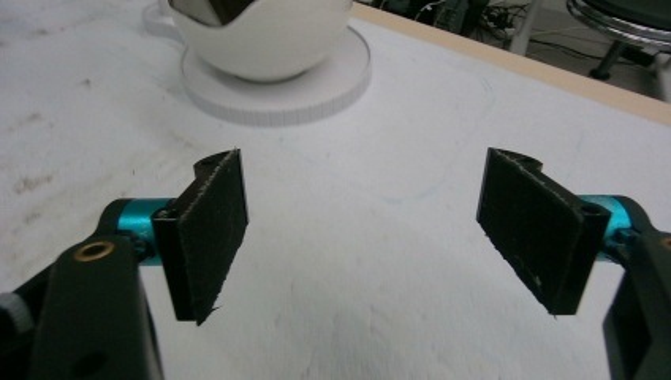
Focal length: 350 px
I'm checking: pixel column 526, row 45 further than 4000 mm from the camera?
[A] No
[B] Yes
[A] No
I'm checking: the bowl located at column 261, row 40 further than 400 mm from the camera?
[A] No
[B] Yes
[A] No
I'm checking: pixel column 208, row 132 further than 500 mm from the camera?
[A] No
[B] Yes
[A] No
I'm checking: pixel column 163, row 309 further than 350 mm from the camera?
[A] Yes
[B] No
[B] No
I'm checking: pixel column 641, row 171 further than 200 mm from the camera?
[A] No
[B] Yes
[B] Yes
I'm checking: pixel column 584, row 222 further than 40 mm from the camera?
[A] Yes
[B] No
[A] Yes
